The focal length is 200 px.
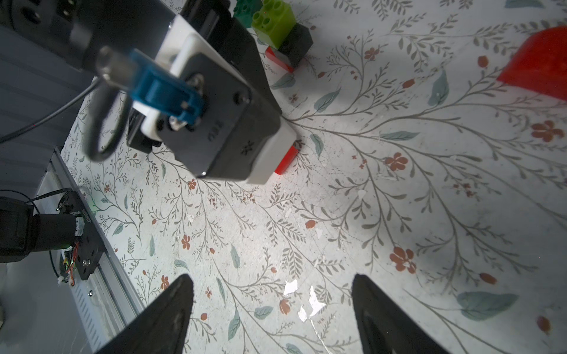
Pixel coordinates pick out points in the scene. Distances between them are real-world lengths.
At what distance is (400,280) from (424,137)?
11.3cm

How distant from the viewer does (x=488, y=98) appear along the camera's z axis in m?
0.15

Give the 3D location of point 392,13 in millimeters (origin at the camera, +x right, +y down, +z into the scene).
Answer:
(119, -150, 199)

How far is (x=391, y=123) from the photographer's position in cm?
18.3

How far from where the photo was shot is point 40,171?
1.799 feet

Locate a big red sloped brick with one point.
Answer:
(542, 65)

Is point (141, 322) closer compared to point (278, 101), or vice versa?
point (141, 322)

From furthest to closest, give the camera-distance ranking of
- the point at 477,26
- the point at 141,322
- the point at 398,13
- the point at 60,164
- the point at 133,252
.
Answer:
the point at 60,164 → the point at 133,252 → the point at 398,13 → the point at 477,26 → the point at 141,322

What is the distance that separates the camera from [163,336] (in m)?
0.07

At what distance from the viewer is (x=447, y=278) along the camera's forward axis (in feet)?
0.49

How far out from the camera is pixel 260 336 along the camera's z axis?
0.20 metres

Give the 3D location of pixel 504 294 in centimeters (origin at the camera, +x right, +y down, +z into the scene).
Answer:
(15.5, 7.6, 13.4)

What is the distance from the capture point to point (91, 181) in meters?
0.42

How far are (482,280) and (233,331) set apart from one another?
0.23m

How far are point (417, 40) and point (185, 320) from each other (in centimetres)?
26.5

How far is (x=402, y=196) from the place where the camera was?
169 millimetres

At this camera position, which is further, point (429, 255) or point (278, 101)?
point (278, 101)

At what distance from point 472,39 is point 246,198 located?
0.824 feet
